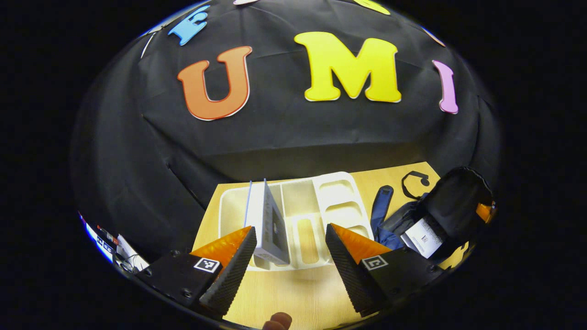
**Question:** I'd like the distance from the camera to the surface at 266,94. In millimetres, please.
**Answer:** About 380 millimetres

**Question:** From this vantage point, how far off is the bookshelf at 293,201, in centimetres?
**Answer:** About 41.0 centimetres

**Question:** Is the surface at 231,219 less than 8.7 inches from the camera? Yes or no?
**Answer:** No

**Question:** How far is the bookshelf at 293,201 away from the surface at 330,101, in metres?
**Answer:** About 0.354 metres

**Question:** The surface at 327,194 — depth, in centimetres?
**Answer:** About 32.2 centimetres

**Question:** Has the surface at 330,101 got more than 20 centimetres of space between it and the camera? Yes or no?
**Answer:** Yes

